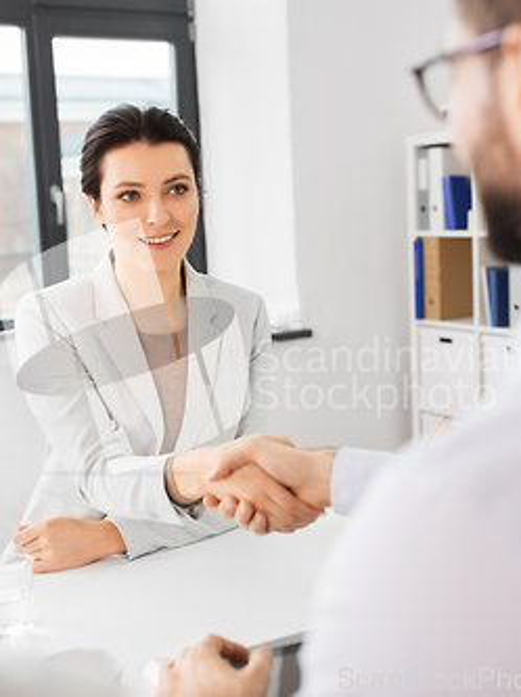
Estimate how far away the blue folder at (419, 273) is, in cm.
334.8
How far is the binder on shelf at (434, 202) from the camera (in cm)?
320.3
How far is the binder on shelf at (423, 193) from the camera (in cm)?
328.1
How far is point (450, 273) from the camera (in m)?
3.31
